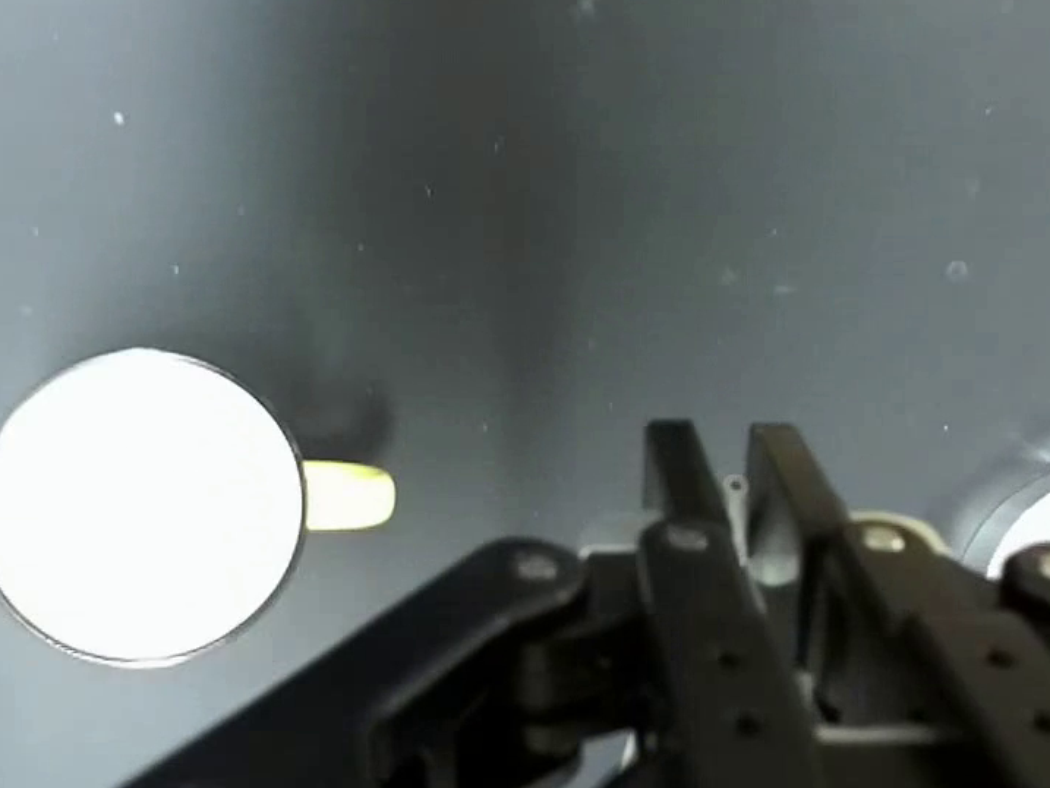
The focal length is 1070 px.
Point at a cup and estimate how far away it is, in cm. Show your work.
Pixel: (155, 497)
Edge pixels: (7, 607), (270, 410)
Apparent size = sqrt((270 - 7)**2 + (607 - 410)**2) = 329 px
True size ~ 9.3 cm
Depth = focal length * true size / apparent size = 1070 * 9.3 / 329 = 30.2 cm
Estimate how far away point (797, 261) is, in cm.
47.8
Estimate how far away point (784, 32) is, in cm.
47.5
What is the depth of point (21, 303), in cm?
39.2
